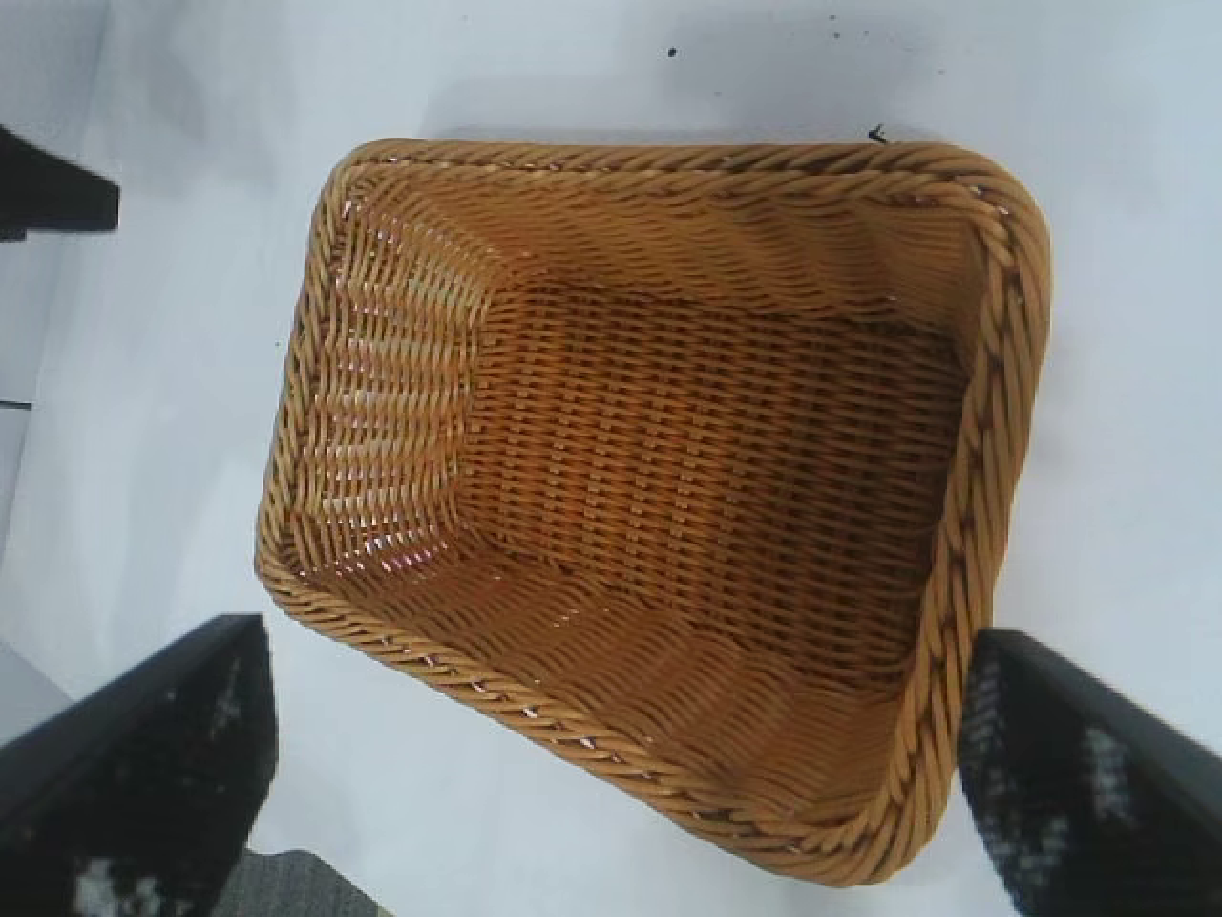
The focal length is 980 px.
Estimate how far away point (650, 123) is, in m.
0.403
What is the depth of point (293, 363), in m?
0.388
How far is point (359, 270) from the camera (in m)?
0.389
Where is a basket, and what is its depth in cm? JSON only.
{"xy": [646, 449], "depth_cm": 38.1}
